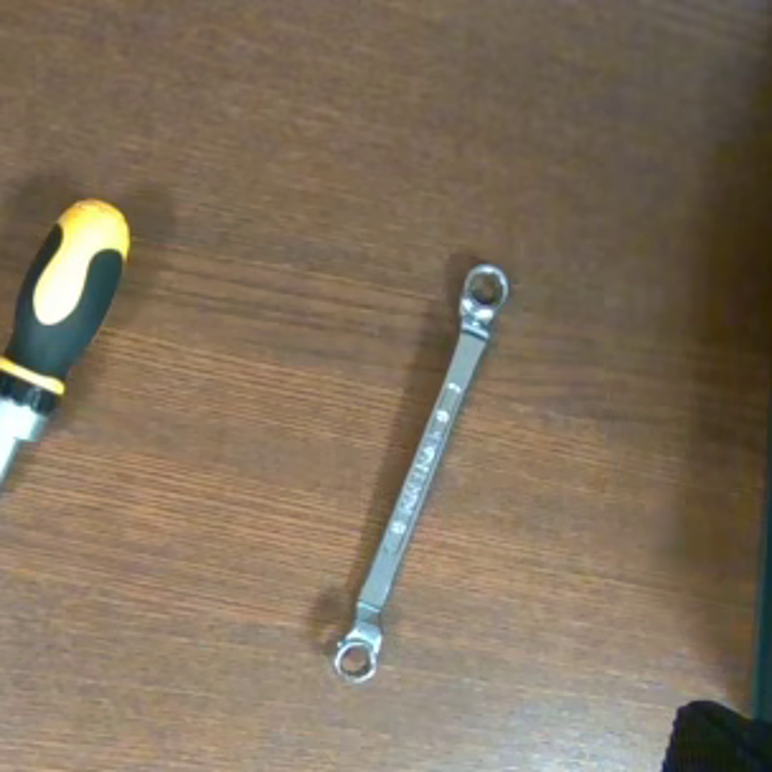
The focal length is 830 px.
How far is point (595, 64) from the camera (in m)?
0.342
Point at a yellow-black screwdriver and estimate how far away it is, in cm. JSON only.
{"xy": [67, 290], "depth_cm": 27.1}
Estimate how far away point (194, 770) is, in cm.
29.8
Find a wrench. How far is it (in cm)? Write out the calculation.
Location: (486, 290)
Edge pixels: (349, 682), (494, 267)
Apparent size = sqrt((494 - 349)**2 + (682 - 267)**2) = 440 px
Physical size ~ 17.1 cm
Distance = focal length * physical size / apparent size = 830 * 17.1 / 440 = 32.3 cm
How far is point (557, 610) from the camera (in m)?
0.324
